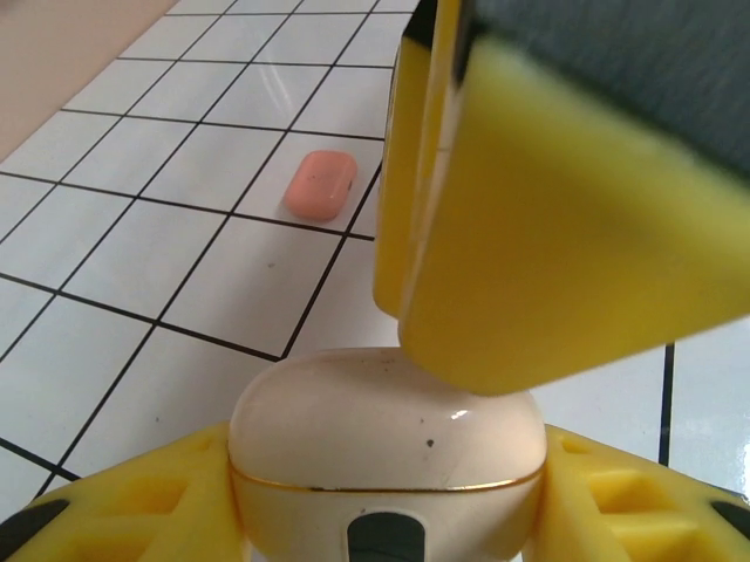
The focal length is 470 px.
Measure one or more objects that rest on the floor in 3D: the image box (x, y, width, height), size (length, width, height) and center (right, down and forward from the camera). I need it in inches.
pink soap bar: [284, 151, 73, 70], [2.1, 1.6, 0.8], [-1.4, -2.6, 13.3] in

